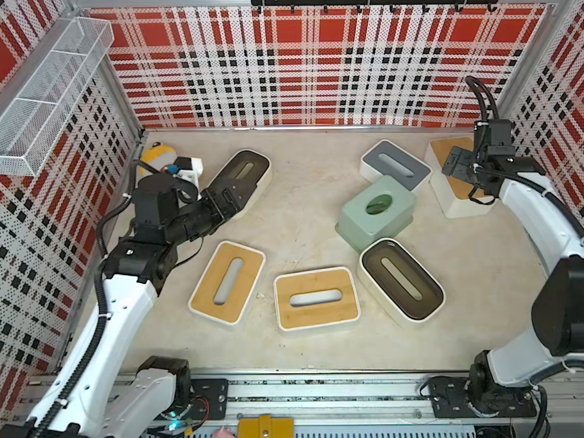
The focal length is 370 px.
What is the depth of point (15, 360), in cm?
73.9
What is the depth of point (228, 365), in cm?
80.0
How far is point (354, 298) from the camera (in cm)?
82.3
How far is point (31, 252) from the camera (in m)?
0.792
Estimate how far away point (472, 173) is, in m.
0.737
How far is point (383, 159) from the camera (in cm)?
109.9
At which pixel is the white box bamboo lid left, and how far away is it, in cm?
(223, 292), 88.6 cm
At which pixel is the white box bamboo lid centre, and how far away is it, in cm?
(326, 296), 87.3 cm
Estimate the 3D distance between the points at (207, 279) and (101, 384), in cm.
43.7
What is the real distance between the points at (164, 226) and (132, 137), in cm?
79.4
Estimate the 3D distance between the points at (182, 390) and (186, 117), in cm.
83.0
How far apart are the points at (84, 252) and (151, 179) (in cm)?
55.6
